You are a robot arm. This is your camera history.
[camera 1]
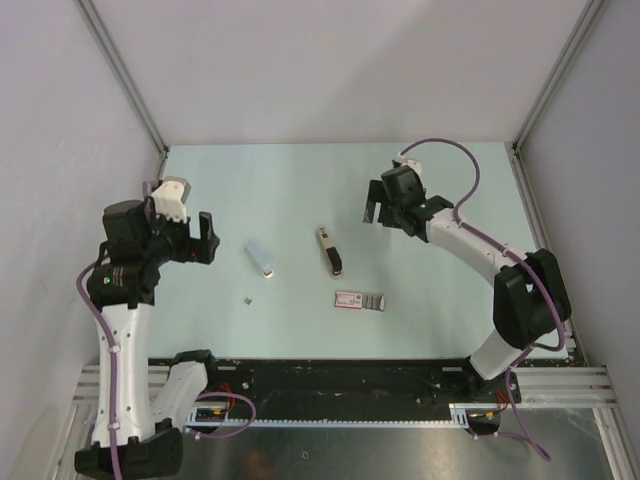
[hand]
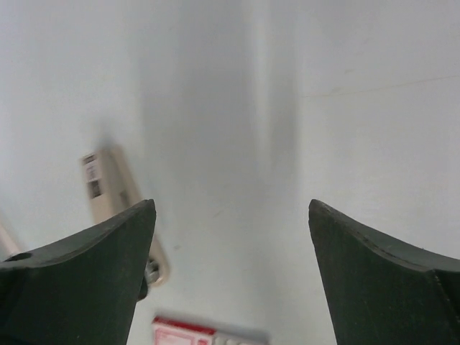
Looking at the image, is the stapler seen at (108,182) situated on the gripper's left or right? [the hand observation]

left

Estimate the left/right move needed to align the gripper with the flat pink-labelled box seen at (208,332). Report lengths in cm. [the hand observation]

left by 2.4

